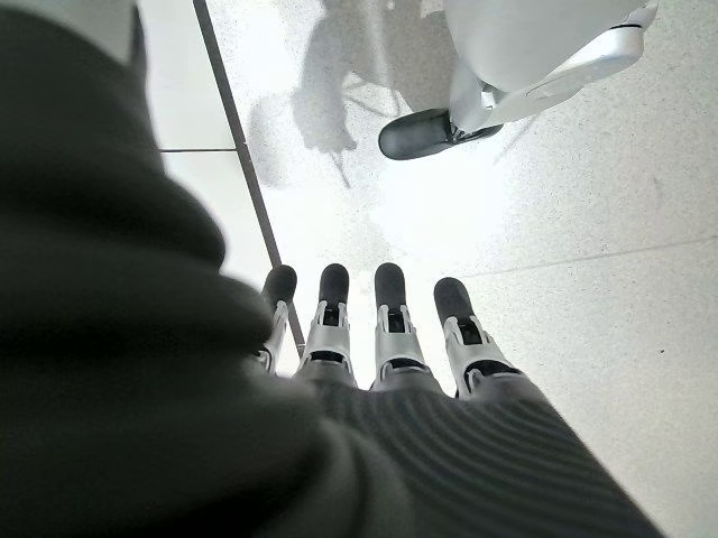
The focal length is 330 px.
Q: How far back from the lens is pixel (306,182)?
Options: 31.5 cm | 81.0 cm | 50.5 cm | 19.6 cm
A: 50.5 cm
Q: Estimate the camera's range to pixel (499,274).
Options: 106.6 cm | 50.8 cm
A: 50.8 cm
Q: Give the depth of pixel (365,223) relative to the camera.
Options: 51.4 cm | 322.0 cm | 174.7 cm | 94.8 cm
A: 51.4 cm
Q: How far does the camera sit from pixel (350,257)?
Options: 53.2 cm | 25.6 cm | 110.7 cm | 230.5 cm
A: 53.2 cm
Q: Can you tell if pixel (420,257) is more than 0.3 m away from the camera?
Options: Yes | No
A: Yes
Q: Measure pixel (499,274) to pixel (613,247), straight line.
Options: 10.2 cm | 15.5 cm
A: 15.5 cm
